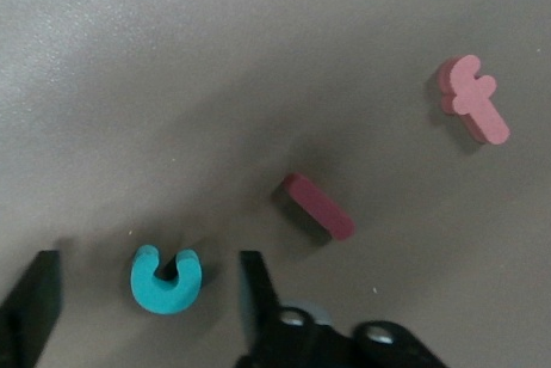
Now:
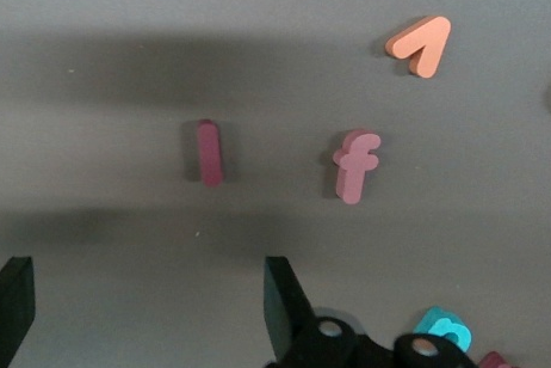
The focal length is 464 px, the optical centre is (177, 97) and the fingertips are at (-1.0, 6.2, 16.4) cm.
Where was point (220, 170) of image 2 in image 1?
[344, 214]
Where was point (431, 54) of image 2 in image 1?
out of view
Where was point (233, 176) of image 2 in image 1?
[361, 207]
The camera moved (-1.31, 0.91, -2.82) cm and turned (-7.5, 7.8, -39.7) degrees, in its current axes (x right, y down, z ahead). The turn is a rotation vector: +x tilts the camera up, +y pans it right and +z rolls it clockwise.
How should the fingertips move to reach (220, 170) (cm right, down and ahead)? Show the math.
In image 1: (344, 214)
Lens distortion: small
Without the rotation = (344, 214) rotated by (7.5, -7.8, 39.7) degrees = (190, 207)
Shift in y = 207 - 170 = 37 px
Pixels from centre = 207 - 97 = 110 px
Depth = (focal length * move down - pixels from centre * move ahead) / shift = (464 * 0.91 - 110 * (-2.82)) / 37 = (422.24 - (-310.2)) / 37 = 732.44 / 37 = 19.8 cm
Right of the camera = (x - centre x) * depth / focal length = (220 - 177) * 19.8 / 464 = 1.8 cm
Down from the camera = (y - centre y) * depth / focal length = (170 - 97) * 19.8 / 464 = 3.1 cm
Offset = (right, down, depth) - fingertips = (1.8, 3.1, 19.8) - (-1.0, 6.2, 16.4) = (2.8, -3.1, 3.4) cm
Between the fingers? no
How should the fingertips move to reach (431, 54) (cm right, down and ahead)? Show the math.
In image 1: out of view, so can't triangulate
Estimated depth ≈ 19.0 cm
Right of the camera = (x - centre x) * depth / focal length = (431 - 177) * 19.0 / 464 = 10.4 cm
Down from the camera = (y - centre y) * depth / focal length = (54 - 97) * 19.0 / 464 = -1.8 cm
Offset = (right, down, depth) - fingertips = (10.4, -1.8, 19.0) - (-1.0, 6.2, 16.4) = (11.4, -8.0, 2.6) cm
Between the fingers? no
